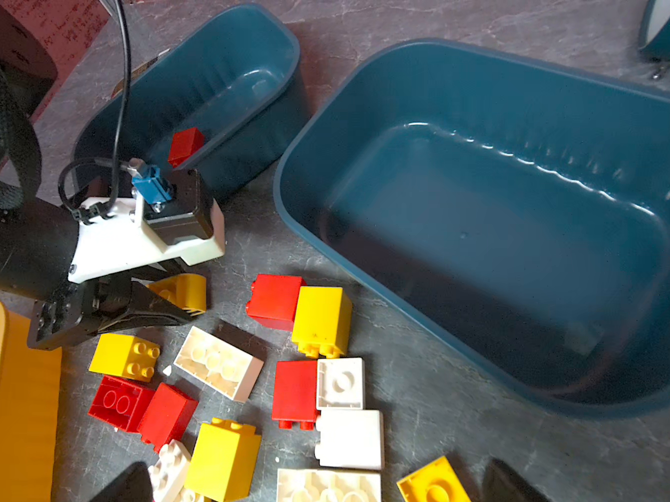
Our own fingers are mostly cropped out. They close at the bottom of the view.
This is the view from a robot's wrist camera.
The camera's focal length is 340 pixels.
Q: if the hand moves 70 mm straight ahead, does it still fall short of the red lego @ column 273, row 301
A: yes
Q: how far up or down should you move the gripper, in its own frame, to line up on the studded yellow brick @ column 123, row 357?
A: 84 mm down
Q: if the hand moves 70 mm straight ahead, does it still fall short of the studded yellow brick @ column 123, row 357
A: yes
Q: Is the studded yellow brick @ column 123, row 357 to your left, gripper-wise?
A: yes
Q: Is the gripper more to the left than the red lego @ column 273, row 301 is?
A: no
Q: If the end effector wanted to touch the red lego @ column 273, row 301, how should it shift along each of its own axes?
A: 23 mm left, then 31 mm down, then 157 mm forward
